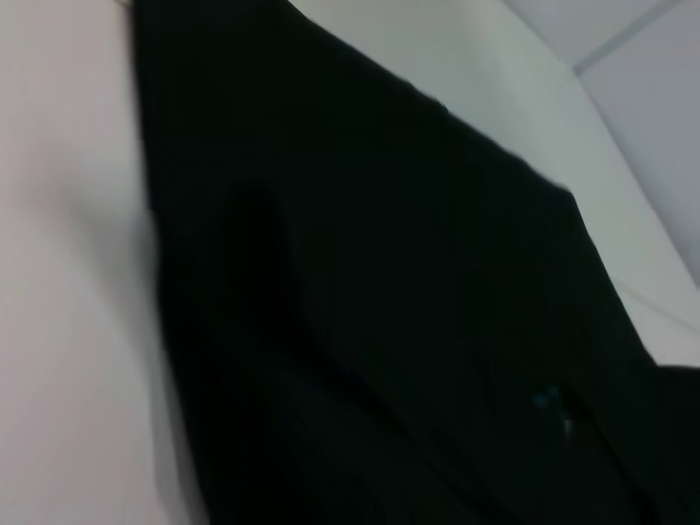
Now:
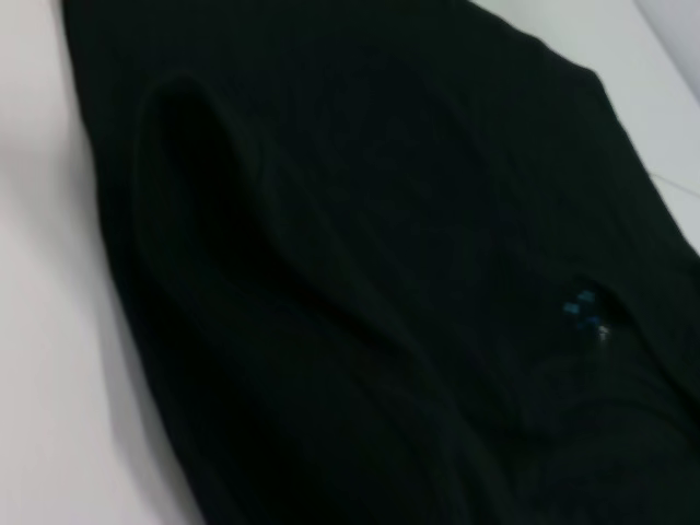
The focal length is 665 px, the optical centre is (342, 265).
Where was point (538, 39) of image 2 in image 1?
[520, 159]
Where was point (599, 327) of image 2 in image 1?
[564, 420]
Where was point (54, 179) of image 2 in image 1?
[128, 252]
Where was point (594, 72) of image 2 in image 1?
[568, 192]
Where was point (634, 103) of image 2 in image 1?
[603, 223]
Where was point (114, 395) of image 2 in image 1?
[166, 438]
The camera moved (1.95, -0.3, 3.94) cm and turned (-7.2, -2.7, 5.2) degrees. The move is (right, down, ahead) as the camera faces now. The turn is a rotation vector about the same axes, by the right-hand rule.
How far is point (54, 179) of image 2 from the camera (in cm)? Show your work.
Match in image 1: (128, 252)
Lens distortion: small
Without the rotation = (128, 252) rotated by (7.2, 2.7, -5.2) degrees = (156, 187)
Parallax in x = 156 − 54 = 102 px
Pixels from centre = 156 − 342 = -186 px
Depth = (focal length × move right − pixels from centre × move ahead) / parallax = (665 × 1.95 − (-186) × 3.94) / 102 = (1296.75 − (-732.84)) / 102 = 2029.59 / 102 = 19.9 cm
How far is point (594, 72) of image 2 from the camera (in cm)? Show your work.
Match in image 1: (568, 192)
Lens distortion: small
Without the rotation = (568, 192) rotated by (7.2, 2.7, -5.2) degrees = (598, 81)
Parallax in y = 81 − 72 = 9 px, too small to triangulate
Estimated depth ≈ 61.1 cm
